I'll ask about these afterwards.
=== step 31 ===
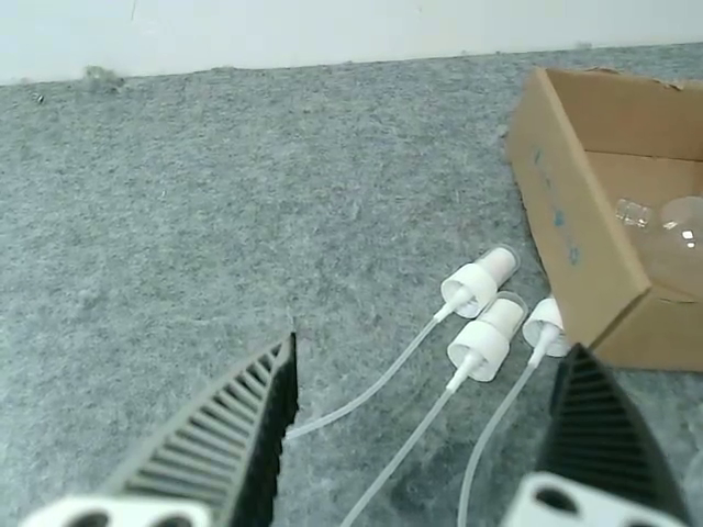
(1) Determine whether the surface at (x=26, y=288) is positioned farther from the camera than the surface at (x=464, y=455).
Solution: Yes
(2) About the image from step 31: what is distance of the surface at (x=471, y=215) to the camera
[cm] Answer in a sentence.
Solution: From the lens, the surface at (x=471, y=215) is about 26.8 centimeters away.
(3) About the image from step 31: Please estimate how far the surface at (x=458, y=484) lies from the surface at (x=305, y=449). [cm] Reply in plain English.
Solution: Straight-line distance, the surface at (x=458, y=484) to the surface at (x=305, y=449): 5.8 centimeters.
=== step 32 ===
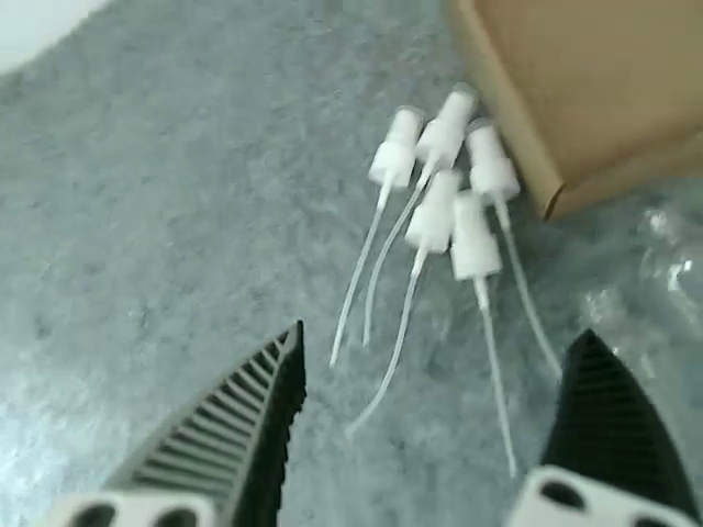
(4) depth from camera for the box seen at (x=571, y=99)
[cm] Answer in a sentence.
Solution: The estimated depth of the box seen at (x=571, y=99) from the camera is 26.4 centimeters.
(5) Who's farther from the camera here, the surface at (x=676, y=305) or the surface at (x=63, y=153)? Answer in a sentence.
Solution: Between the surface at (x=676, y=305) and the surface at (x=63, y=153), the one lying at greater depth is the surface at (x=63, y=153).
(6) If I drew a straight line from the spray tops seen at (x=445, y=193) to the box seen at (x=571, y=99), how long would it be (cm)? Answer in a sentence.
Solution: The real-world distance between the spray tops seen at (x=445, y=193) and the box seen at (x=571, y=99) is approximately 8.3 centimeters.
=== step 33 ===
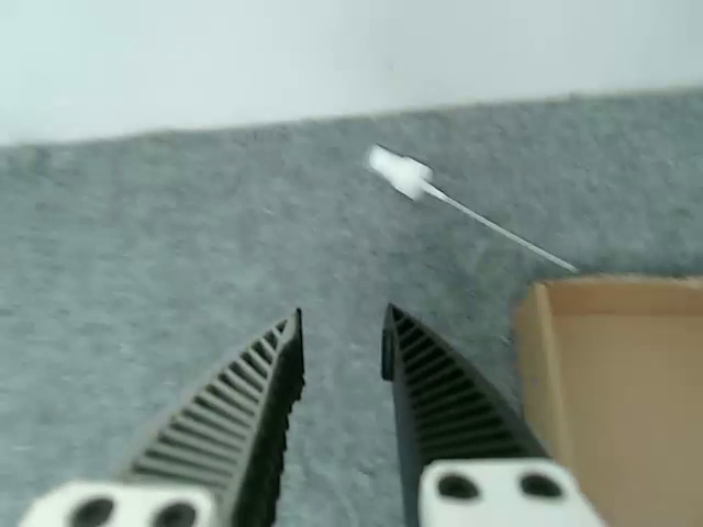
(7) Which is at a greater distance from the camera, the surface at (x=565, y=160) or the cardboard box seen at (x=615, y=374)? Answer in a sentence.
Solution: Between the surface at (x=565, y=160) and the cardboard box seen at (x=615, y=374), the more distant from the lens is the surface at (x=565, y=160).
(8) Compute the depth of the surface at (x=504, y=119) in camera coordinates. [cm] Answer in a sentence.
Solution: Seen from the camera, the surface at (x=504, y=119) lies at a depth of 41.1 centimeters.
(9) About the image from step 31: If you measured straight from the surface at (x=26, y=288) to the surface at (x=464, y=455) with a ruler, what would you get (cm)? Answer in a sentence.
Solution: Going straight from the surface at (x=26, y=288) to the surface at (x=464, y=455) covers 21.9 centimeters.
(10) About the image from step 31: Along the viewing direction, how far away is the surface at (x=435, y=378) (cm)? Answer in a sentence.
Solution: The distance between the lens and the surface at (x=435, y=378) is 20.5 centimeters.
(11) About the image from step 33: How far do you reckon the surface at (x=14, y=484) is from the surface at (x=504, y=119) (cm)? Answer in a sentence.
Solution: The distance from the surface at (x=14, y=484) to the surface at (x=504, y=119) is 43.4 centimeters.
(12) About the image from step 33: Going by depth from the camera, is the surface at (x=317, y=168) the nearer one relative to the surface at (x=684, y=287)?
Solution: No
